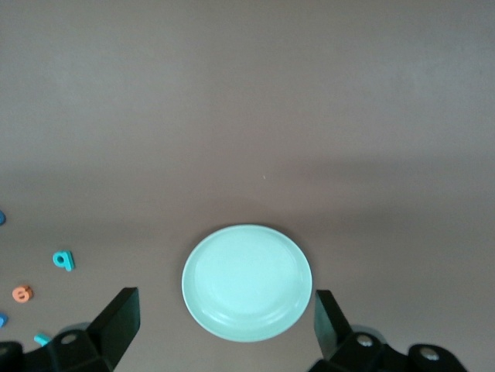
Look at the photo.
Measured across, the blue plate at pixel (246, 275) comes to 8 inches.
